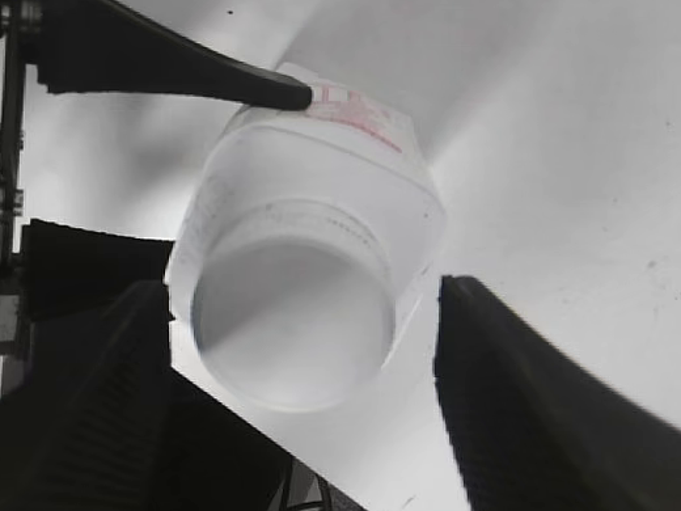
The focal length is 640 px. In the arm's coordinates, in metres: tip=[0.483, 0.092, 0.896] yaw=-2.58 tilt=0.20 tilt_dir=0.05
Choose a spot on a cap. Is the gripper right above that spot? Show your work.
Cap: at (288, 321)
Where the gripper would land: (304, 327)
Offset right in the picture ~ -0.003 m
Offset up in the picture ~ 0.003 m
Picture right, in the arm's axes = (cos(yaw), sin(yaw)) = (cos(-2.58), sin(-2.58)) = (-0.846, -0.533)
Picture up, in the arm's axes = (-sin(yaw), cos(yaw)) = (0.533, -0.846)
Move = offset right * picture right + offset up * picture up = -0.003 * (-0.846, -0.533) + 0.003 * (0.533, -0.846) = (0.004, -0.001) m
Target = tip + move = (0.483, 0.092) + (0.004, -0.001) = (0.487, 0.091) m
Distance to move = sqrt(0.004**2 + (-0.001)**2) = 0.004 m
Lined up (within 0.02 m)? 0.004 < 0.02, so yes
